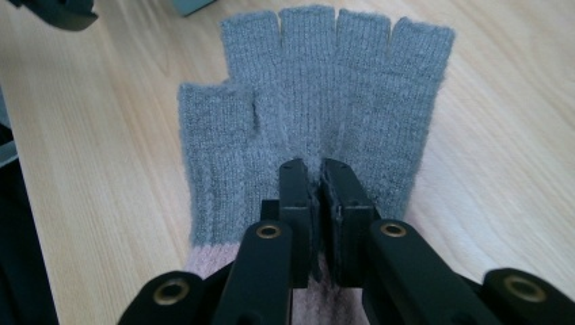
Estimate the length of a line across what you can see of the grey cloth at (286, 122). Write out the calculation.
Physical span ≈ 9.6 cm
Endpoints: (180, 134), (431, 107)
Apparent span = √((431 − 180)² + (134 − 107)²) = 252 px
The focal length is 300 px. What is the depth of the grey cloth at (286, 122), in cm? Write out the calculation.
Distance = focal length × physical span / apparent span = 300 × 9.6 / 252 = 11.4 cm
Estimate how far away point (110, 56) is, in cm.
23.1
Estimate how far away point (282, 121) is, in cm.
11.4
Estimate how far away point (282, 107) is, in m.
0.12
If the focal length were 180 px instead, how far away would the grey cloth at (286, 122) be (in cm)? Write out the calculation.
Distance = focal length × physical span / apparent span = 180 × 9.6 / 252 = 6.9 cm
